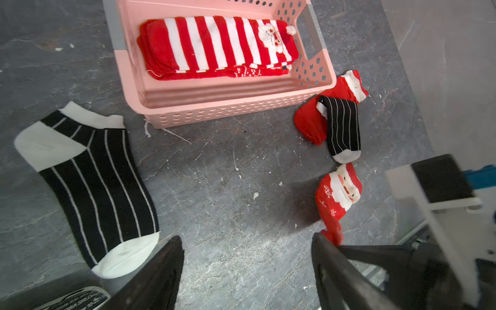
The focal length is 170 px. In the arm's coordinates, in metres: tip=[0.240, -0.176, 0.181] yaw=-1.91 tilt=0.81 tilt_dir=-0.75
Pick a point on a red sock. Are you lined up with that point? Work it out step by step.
Red sock: pixel (309, 124)
Going straight down, the gripper lands at: (202, 216)
Gap right in the image ≈ 0.196 m
Gap up in the image ≈ 0.154 m
Image right, in the arm's axes = (cos(yaw), sin(yaw)) = (cos(-1.91), sin(-1.91)) = (-0.333, -0.943)
Image up, in the arm's axes = (-sin(yaw), cos(yaw)) = (0.943, -0.333)
Move = gap right × image right + gap up × image up = 0.196 × (-0.333, -0.943) + 0.154 × (0.943, -0.333) = (0.080, -0.236) m
Target = tip + move = (0.240, -0.176) + (0.080, -0.236) = (0.320, -0.412) m
Distance to move = √(0.080² + (-0.236)²) = 0.249 m
Lined up (within 0.02 m)? 0.249 ≥ 0.02, so no
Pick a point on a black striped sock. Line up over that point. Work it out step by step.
Black striped sock: pixel (93, 182)
Going straight down, the gripper lands at: (202, 216)
Gap right in the image ≈ -0.129 m
Gap up in the image ≈ 0.040 m
Image right, in the arm's axes = (cos(yaw), sin(yaw)) = (cos(-1.91), sin(-1.91)) = (-0.333, -0.943)
Image up, in the arm's axes = (-sin(yaw), cos(yaw)) = (0.943, -0.333)
Move = gap right × image right + gap up × image up = -0.129 × (-0.333, -0.943) + 0.040 × (0.943, -0.333) = (0.081, 0.108) m
Target = tip + move = (0.240, -0.176) + (0.081, 0.108) = (0.321, -0.068) m
Distance to move = √(0.081² + 0.108²) = 0.135 m
Lined up before moving (within 0.02 m)? 0.135 ≥ 0.02, so no
